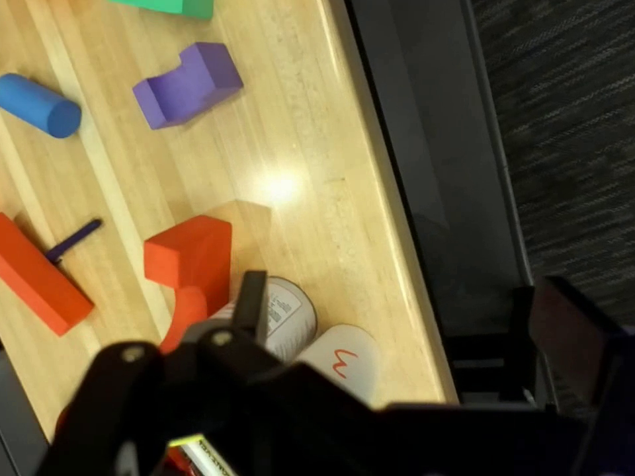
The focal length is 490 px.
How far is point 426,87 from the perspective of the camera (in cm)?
131.5

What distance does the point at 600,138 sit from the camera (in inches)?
46.68

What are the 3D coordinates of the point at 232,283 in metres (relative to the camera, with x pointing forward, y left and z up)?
(0.457, 0.080, -0.043)

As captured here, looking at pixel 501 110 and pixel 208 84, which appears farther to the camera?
pixel 501 110

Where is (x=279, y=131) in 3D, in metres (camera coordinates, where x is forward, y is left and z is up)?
(0.386, 0.030, 0.085)

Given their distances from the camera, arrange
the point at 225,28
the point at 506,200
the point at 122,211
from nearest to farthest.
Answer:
the point at 225,28
the point at 122,211
the point at 506,200

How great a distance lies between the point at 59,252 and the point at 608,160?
121.3 cm

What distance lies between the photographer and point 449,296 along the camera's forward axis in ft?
4.86

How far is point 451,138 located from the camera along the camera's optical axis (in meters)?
1.33

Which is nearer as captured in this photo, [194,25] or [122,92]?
[194,25]

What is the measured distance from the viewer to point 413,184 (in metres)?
1.42

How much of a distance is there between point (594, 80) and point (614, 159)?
0.20 m

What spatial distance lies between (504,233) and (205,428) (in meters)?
1.35

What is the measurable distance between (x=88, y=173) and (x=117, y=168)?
0.04m

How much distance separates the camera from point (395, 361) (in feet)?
1.35

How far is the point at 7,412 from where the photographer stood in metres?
2.34

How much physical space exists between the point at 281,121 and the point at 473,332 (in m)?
1.26

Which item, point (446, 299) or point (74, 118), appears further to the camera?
point (446, 299)

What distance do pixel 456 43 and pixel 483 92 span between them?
0.14 metres

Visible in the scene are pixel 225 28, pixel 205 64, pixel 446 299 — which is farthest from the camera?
pixel 446 299

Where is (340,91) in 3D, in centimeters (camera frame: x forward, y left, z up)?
(35.6, -1.7, 10.7)

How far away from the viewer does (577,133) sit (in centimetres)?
120.2

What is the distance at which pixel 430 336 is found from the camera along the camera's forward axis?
40.1cm
